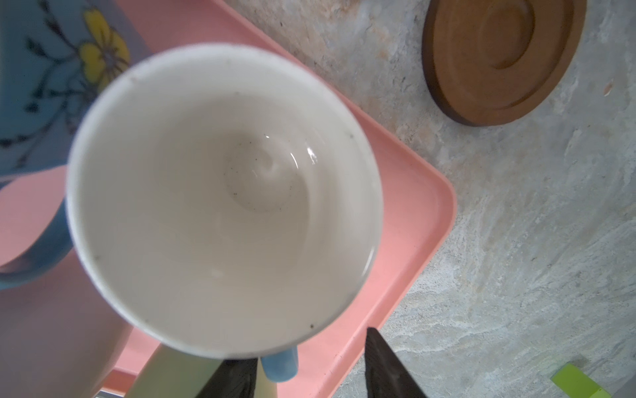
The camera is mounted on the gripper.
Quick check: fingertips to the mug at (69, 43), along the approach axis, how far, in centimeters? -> about 1.1 centimeters
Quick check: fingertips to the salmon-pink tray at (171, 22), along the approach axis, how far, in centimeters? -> about 9.9 centimeters
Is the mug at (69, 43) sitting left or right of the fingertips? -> left
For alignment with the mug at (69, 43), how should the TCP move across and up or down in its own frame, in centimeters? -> left: 6.2 centimeters and up: 9.9 centimeters
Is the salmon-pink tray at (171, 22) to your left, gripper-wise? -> yes
